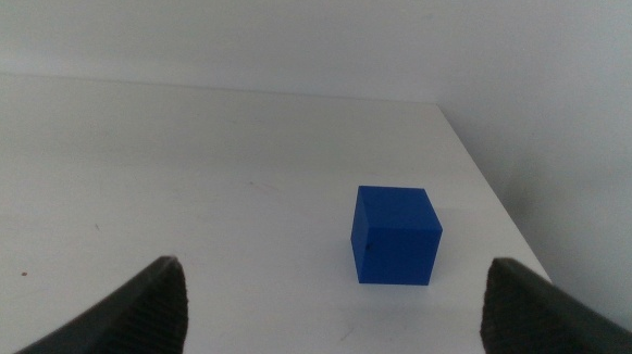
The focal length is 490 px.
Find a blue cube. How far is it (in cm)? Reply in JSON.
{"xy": [395, 234], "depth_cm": 32.2}
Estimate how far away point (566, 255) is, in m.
0.56
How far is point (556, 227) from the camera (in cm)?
58.2
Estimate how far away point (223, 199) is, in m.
0.42
